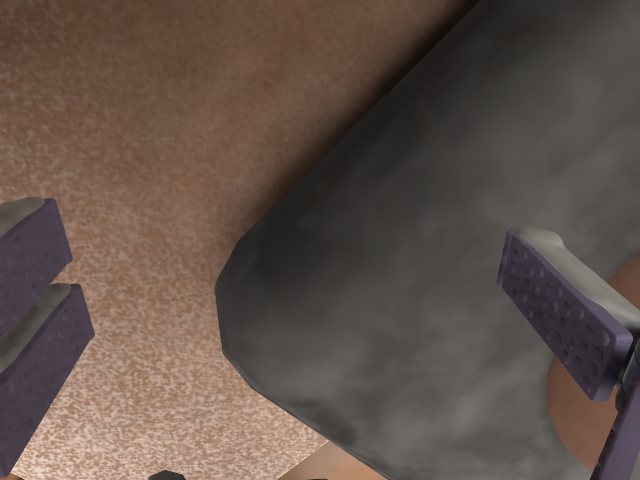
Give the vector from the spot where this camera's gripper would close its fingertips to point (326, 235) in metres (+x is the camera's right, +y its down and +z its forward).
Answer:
(0.010, -0.009, 0.092)

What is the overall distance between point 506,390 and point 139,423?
31.6 cm

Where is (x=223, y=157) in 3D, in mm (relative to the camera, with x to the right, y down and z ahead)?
(-64, -55, 307)

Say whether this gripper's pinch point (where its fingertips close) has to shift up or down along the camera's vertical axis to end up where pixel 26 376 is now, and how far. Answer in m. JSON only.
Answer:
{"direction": "down", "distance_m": 0.024}

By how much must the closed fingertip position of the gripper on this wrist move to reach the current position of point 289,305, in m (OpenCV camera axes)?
(-0.008, 0.026, 0.097)

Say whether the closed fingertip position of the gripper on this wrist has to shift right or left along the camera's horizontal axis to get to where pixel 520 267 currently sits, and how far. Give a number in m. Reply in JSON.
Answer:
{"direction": "right", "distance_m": 0.061}

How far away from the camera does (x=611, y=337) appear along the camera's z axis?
0.299 ft

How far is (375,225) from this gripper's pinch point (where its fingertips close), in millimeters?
88

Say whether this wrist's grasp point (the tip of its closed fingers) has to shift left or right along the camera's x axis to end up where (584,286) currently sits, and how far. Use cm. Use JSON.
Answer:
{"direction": "right", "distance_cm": 6.7}

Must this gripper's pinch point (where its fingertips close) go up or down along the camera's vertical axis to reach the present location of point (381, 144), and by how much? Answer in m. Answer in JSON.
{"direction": "up", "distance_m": 0.052}

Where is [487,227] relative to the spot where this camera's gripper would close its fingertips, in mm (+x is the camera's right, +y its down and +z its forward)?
(81, -12, 72)

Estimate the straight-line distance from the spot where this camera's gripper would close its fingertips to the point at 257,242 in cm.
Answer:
12.5

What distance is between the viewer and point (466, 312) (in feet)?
0.73

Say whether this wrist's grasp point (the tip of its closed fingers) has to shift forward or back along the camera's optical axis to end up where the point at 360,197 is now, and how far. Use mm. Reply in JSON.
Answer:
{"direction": "forward", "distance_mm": 86}

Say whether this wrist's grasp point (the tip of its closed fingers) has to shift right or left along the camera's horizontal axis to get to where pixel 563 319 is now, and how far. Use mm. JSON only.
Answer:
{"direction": "right", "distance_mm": 63}

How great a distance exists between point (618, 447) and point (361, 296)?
15.5 cm

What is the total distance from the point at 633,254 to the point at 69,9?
0.32 meters

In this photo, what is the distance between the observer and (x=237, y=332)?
0.810ft

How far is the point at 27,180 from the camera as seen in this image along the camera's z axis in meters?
0.31

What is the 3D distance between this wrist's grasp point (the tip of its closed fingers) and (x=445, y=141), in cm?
10.6
